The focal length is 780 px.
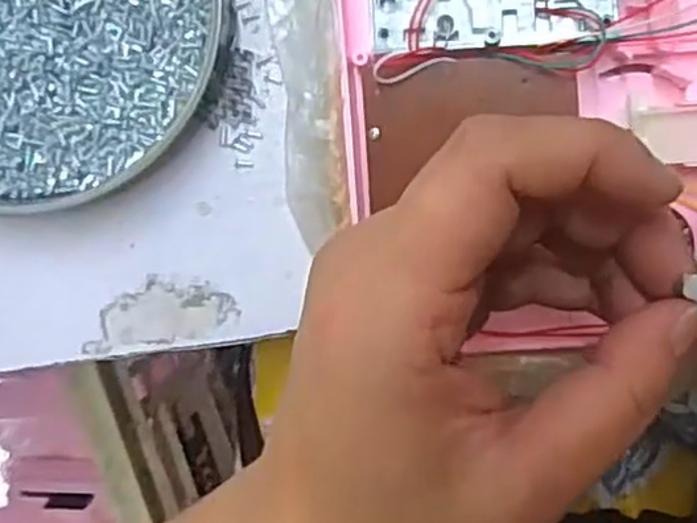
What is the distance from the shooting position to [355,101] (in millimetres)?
244

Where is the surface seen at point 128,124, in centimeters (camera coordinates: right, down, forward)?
(-7.4, -4.8, 28.4)

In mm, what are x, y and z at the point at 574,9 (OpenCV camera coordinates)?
(69, -77, 224)

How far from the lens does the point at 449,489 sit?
162 millimetres

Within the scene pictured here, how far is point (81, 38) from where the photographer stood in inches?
11.27

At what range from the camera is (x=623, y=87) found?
9.31 inches

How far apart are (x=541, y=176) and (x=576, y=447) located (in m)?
0.06

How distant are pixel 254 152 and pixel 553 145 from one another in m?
0.16

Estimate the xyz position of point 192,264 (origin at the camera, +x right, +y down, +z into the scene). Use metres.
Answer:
(-0.055, -0.001, 0.304)

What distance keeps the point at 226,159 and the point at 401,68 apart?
0.283 ft

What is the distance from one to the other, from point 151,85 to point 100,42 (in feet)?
0.08

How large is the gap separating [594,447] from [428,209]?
0.205 feet

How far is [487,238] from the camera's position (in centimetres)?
15.0

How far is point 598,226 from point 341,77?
103 mm

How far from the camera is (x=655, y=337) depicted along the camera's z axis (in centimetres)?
16.7

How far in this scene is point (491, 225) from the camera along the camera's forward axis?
14.9 cm

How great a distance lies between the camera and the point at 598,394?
0.17m

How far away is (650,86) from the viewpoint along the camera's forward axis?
0.771 feet
